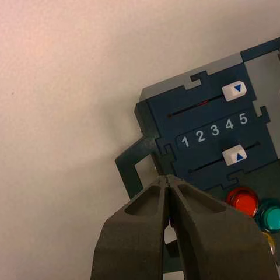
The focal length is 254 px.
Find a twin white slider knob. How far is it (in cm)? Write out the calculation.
Position in the image: (234, 156)
Edges: (224, 159), (244, 150)
Size in pixels = sqrt((244 - 224)^2 + (159 - 150)^2) = 22 px
Real size ≈ 2.0 cm
Distance = focal length * real size / size in pixels = 254 * 2.0 / 22 = 23.1 cm
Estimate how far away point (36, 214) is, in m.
0.309
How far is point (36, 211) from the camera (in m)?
0.309
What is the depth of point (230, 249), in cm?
7.0
